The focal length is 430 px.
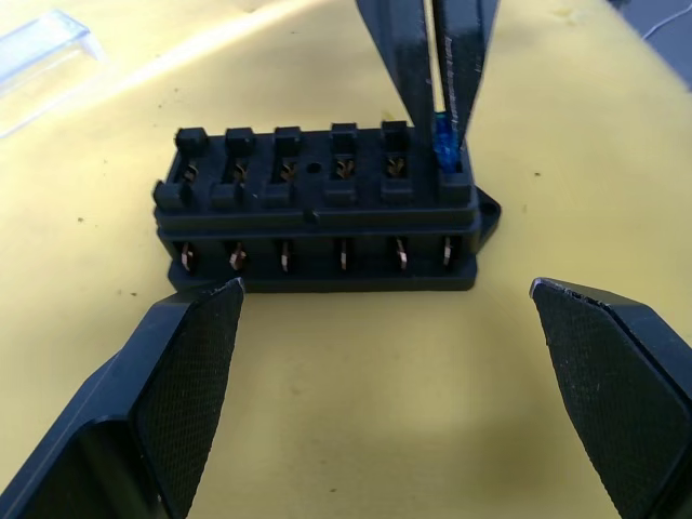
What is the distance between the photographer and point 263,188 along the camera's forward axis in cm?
12.0

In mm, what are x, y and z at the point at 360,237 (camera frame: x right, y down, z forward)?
(5, -6, 118)

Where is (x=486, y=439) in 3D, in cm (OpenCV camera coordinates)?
(3.5, 4.4, 10.3)

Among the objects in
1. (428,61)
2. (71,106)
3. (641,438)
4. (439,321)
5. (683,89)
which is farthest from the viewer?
(71,106)

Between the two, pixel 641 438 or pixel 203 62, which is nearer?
pixel 641 438

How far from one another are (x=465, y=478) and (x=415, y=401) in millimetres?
21

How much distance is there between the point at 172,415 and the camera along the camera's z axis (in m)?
0.065

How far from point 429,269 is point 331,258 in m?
0.029

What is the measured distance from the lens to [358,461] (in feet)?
0.346

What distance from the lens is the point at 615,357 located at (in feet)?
0.231

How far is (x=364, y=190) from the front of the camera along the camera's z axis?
0.385 ft

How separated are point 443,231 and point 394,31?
0.163 ft

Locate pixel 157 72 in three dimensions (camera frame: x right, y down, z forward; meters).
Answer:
(-0.096, -0.095, 0.218)

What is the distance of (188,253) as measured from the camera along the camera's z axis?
0.415ft

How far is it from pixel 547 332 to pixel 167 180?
11.2cm

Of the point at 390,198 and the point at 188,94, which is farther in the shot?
the point at 188,94

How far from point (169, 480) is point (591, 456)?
0.073 metres

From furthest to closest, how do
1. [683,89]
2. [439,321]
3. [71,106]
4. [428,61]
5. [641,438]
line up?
[71,106] > [683,89] > [439,321] > [428,61] > [641,438]

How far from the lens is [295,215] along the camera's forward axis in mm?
116

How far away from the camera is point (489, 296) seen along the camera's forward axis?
126mm

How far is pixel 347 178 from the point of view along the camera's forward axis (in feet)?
0.406

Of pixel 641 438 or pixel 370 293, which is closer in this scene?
pixel 641 438

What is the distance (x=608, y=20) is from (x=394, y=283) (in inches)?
7.08
